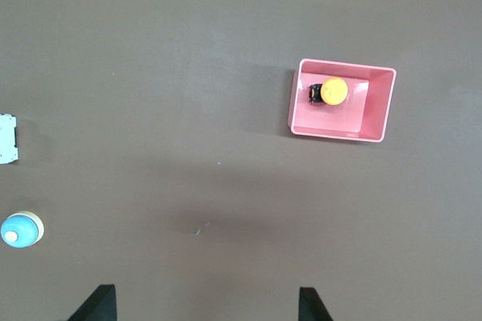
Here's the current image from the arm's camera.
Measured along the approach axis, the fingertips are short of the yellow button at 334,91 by 30.3 cm.
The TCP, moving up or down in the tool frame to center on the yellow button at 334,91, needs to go 15.5 cm up.
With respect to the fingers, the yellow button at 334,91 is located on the right.
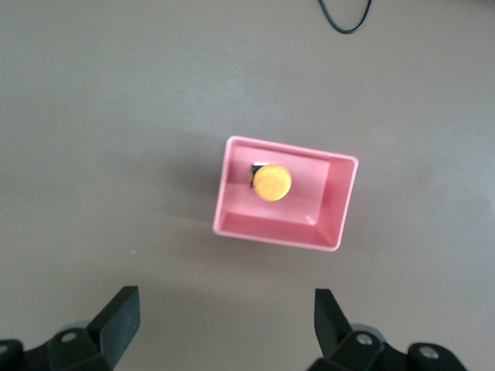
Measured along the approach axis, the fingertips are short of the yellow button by 15.6 cm.
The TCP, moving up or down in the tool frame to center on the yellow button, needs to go 4.8 cm up.
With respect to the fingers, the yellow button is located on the right.
